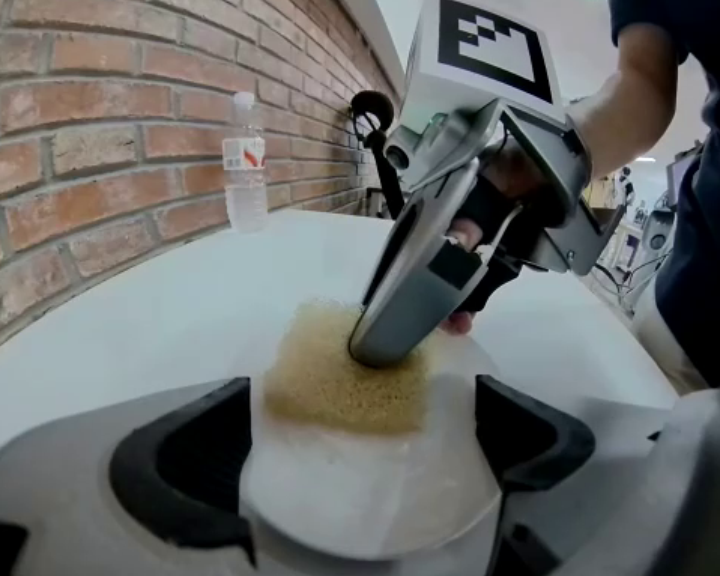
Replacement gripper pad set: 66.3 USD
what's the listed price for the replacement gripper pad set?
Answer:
The replacement gripper pad set is listed at 66.3 USD.
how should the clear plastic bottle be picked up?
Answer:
Grip it gently around the middle so the thin plastic doesn't crush.
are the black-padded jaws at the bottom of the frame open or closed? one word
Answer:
Open
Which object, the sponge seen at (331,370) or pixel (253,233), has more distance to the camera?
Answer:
Pixel (253,233)
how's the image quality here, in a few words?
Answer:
Bright, slightly soft, wide-angle distortion
